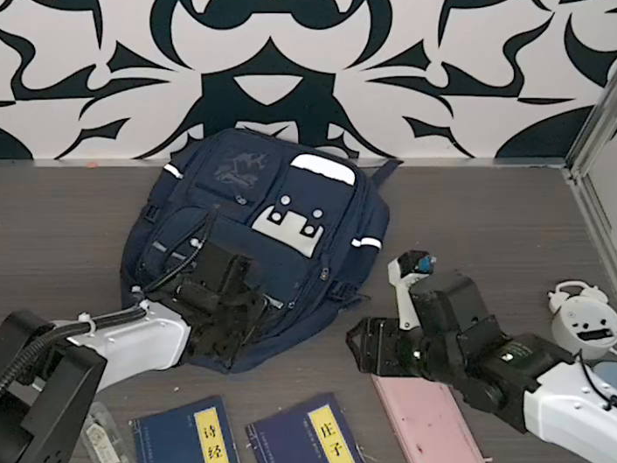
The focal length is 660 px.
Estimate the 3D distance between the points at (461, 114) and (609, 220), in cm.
33.7
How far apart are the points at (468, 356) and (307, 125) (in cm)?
67.6
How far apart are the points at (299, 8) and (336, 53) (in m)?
0.106
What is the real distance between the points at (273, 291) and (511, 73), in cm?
57.7
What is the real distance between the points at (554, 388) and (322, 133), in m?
0.760
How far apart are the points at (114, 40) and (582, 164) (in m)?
0.901
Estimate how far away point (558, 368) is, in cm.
59.0
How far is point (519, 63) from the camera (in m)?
1.137
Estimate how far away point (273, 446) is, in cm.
89.4
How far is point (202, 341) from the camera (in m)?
0.734
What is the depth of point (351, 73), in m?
1.147
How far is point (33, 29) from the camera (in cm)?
106.5
